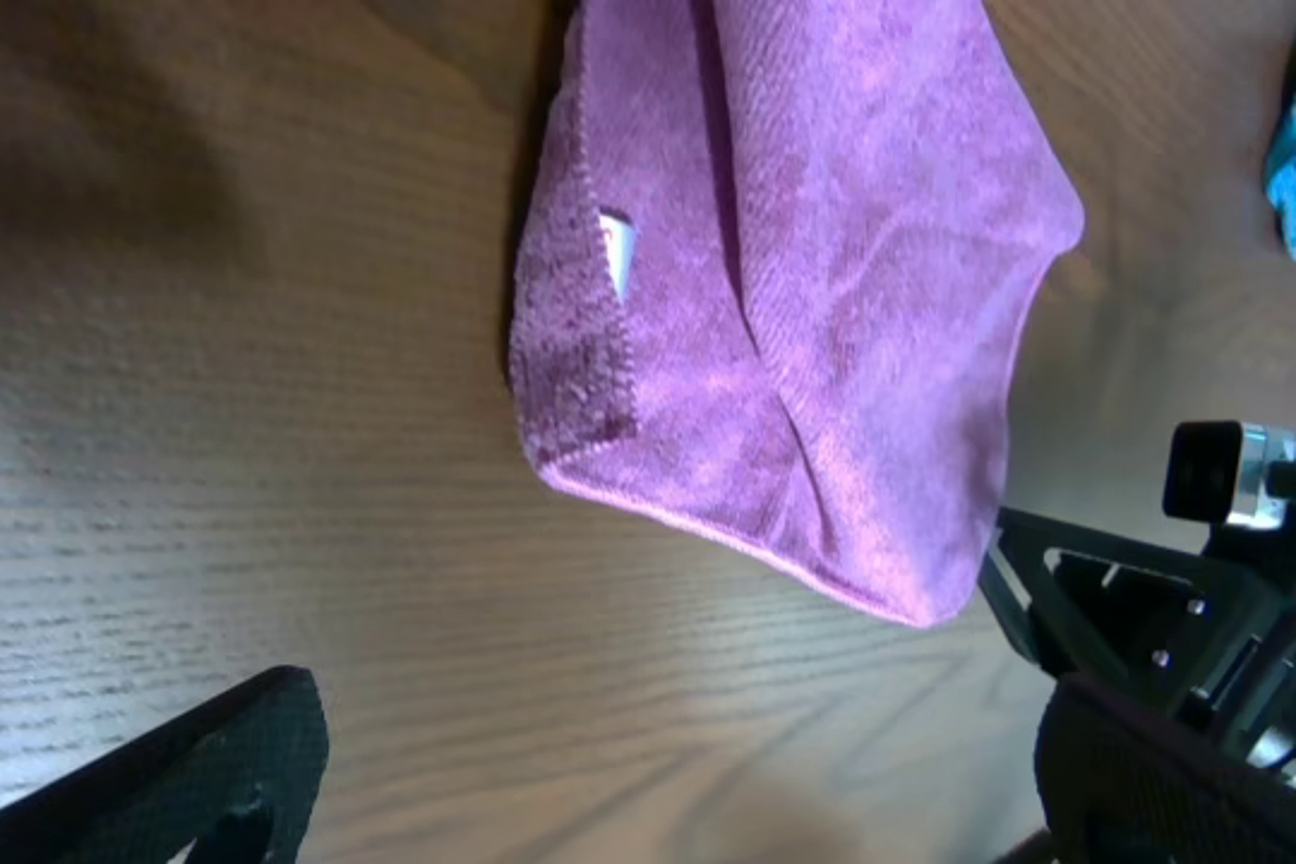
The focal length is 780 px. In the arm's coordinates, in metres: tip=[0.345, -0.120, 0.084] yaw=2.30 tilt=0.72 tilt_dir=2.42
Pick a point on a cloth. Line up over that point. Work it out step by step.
Cloth: at (759, 404)
Where the gripper would land: (366, 464)
Offset right in the picture ≈ 0.112 m
Offset up in the picture ≈ -0.009 m (measured parallel to the ground, though from here the point appears above the landing spot)
Picture right, in the arm's axes = (cos(yaw), sin(yaw)) = (cos(2.30), sin(2.30)) = (-0.666, 0.746)
Picture up, in the arm's axes = (-sin(yaw), cos(yaw)) = (-0.746, -0.666)
Move = offset right × picture right + offset up × picture up = 0.112 × (-0.666, 0.746) + (-0.009) × (-0.746, -0.666) = (-0.068, 0.090) m
Goal = tip + move = (0.345, -0.120) + (-0.068, 0.090) = (0.277, -0.030) m
Distance to move = √((-0.068)² + 0.090²) = 0.113 m
Lined up already (within 0.02 m)? 0.113 ≥ 0.02, so no
